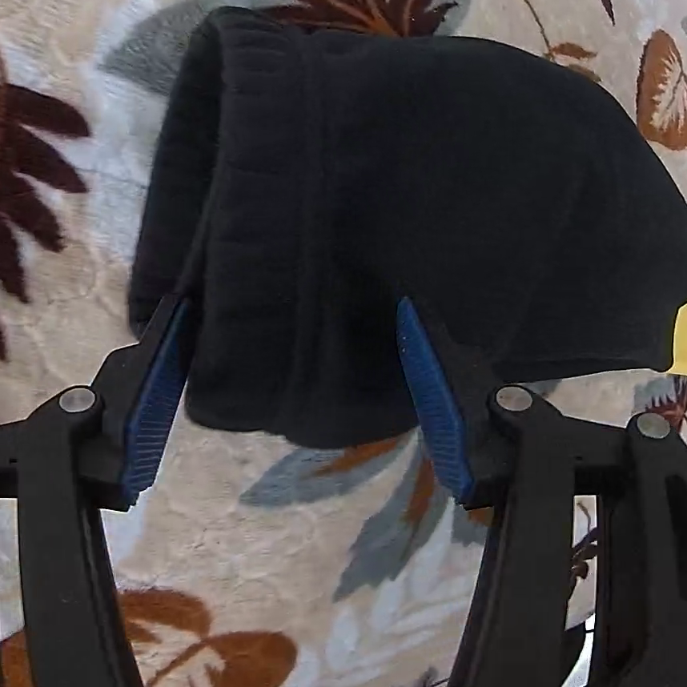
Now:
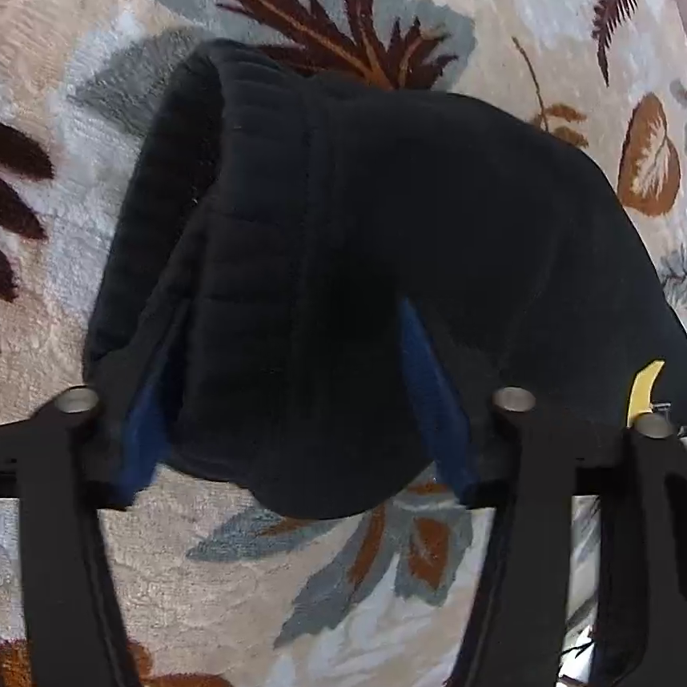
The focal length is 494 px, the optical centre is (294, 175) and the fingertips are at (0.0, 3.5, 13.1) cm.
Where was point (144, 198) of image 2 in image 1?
[172, 152]
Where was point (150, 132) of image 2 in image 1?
[174, 90]
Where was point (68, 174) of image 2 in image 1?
[103, 132]
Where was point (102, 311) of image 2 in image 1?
[143, 257]
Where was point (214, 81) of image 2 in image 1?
[218, 47]
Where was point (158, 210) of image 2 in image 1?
[185, 162]
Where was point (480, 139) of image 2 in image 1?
[483, 82]
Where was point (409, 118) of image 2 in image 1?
[405, 68]
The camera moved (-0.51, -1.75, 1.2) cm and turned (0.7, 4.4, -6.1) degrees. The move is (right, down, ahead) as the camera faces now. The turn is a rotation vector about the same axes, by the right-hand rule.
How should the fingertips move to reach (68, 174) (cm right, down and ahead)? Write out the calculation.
In image 1: (103, 132)
Lens distortion: noticeable, but triangulation still works here
With the camera's turn undone = (103, 132) rotated by (-0.7, -4.4, 6.1) degrees = (64, 114)
Shift in y = 114 - 174 = -60 px
Pixels from centre = 114 - 175 = -61 px
Depth = (focal length * move down - pixels from centre * move ahead) / shift = (494 * (-1.75) - (-61) * 1.2) / (-60) = (-864.5 - (-73.2)) / (-60) = -791.3 / (-60) = 13.2 cm
Right of the camera ~ -6.5 cm
Down from the camera ~ 0.0 cm
Offset = (right, down, depth) - fingertips = (-6.5, 0.0, 13.2) - (0.0, 3.5, 13.1) = (-6.5, -3.5, 0.1) cm
Is that point where the fingertips would close? no
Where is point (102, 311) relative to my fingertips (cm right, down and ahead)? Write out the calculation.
In image 1: (143, 257)
Lens distortion: too large to triangulate
Depth ~ 12.1 cm
Right of the camera ~ -5.1 cm
Down from the camera ~ 3.6 cm
Offset = (right, down, depth) - fingertips = (-5.1, 3.6, 12.1) - (0.0, 3.5, 13.1) = (-5.1, 0.1, -1.0) cm
Is that point where the fingertips would close? no
